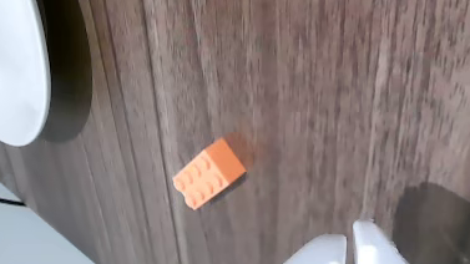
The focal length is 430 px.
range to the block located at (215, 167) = 17 cm
